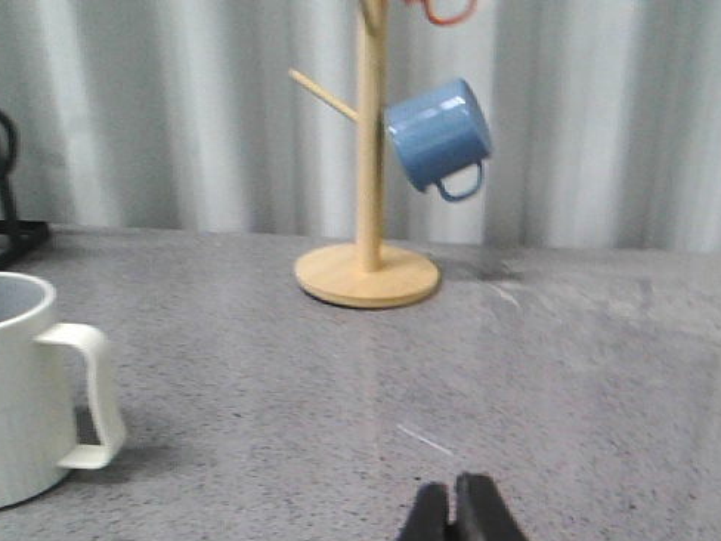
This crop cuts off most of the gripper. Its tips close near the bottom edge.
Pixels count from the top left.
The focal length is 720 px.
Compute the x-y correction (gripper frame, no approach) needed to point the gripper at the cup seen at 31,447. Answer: 198mm to the left, 97mm down
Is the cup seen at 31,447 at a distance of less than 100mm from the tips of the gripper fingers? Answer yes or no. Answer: No
